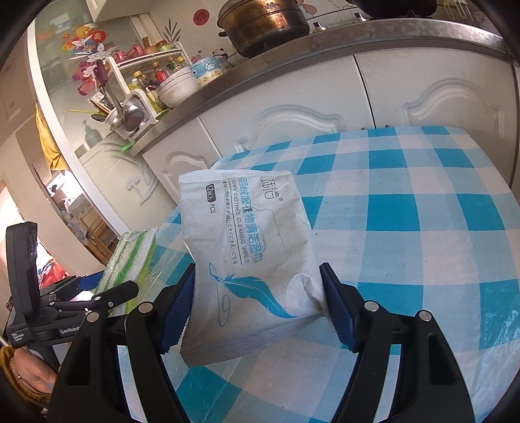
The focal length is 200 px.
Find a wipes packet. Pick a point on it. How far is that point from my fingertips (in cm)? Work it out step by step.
Where the fingertips would meet: at (263, 270), depth ≈ 12.9 cm
Wipes packet: at (235, 315), depth ≈ 9.1 cm
Forward = object depth - fingertip depth = 9.1 - 12.9 = -3.8 cm
Right of the fingertips ≈ -1.4 cm
Down from the fingertips ≈ 1.3 cm
Distance = sqrt(forward^2 + right^2 + down^2) = sqrt((-3.8)^2 + (-1.4)^2 + 1.3^2) = 4.3 cm
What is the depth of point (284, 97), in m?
0.366
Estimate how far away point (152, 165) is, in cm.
73.2
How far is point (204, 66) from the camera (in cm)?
52.6
